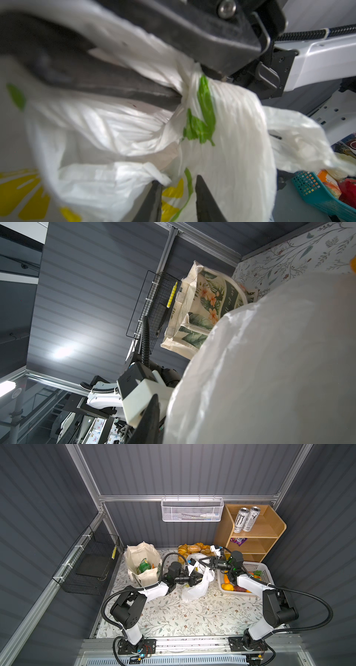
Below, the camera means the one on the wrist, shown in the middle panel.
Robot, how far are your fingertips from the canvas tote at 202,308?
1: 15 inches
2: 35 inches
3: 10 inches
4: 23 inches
3

